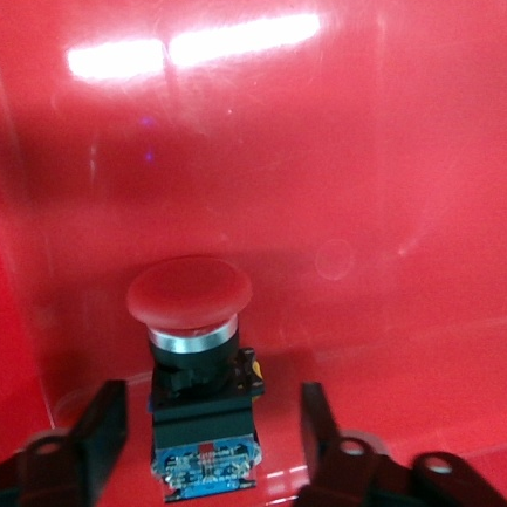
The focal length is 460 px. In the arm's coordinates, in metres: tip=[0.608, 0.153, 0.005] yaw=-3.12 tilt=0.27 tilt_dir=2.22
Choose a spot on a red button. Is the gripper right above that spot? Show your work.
Red button: at (203, 381)
Going straight down, the gripper lands at: (212, 402)
Error right in the image ≈ -0.005 m
Error up in the image ≈ 0.023 m
Image right, in the arm's axes = (cos(yaw), sin(yaw)) = (cos(-3.12), sin(-3.12)) = (-1.000, -0.022)
Image up, in the arm's axes = (-sin(yaw), cos(yaw)) = (0.022, -1.000)
Move = error right * image right + error up * image up = -0.005 * (-1.000, -0.022) + 0.023 * (0.022, -1.000) = (0.006, -0.023) m
Goal = tip + move = (0.608, 0.153) + (0.006, -0.023) = (0.614, 0.130) m
Length of the move = sqrt(0.006^2 + (-0.023)^2) = 0.024 m
Lined up (within 0.02 m)? 0.024 >= 0.02, so no
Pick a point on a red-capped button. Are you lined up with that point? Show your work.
Red-capped button: at (196, 344)
Going straight down, the gripper lands at: (212, 402)
Error right in the image ≈ -0.005 m
Error up in the image ≈ 0.037 m
Image right, in the arm's axes = (cos(yaw), sin(yaw)) = (cos(-3.12), sin(-3.12)) = (-1.000, -0.022)
Image up, in the arm's axes = (-sin(yaw), cos(yaw)) = (0.022, -1.000)
Move = error right * image right + error up * image up = -0.005 * (-1.000, -0.022) + 0.037 * (0.022, -1.000) = (0.006, -0.037) m
Goal = tip + move = (0.608, 0.153) + (0.006, -0.037) = (0.614, 0.116) m
Length of the move = sqrt(0.006^2 + (-0.037)^2) = 0.037 m
Lined up (within 0.02 m)? 0.037 >= 0.02, so no
